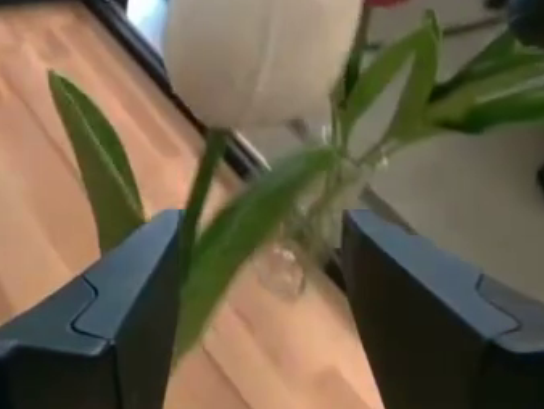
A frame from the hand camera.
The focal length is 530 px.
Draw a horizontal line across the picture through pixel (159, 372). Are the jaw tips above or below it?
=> above
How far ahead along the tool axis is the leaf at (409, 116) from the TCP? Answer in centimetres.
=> 16.2 cm
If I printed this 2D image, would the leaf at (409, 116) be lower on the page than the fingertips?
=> no
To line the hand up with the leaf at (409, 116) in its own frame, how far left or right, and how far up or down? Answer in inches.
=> right: 3.3 in / down: 0.9 in
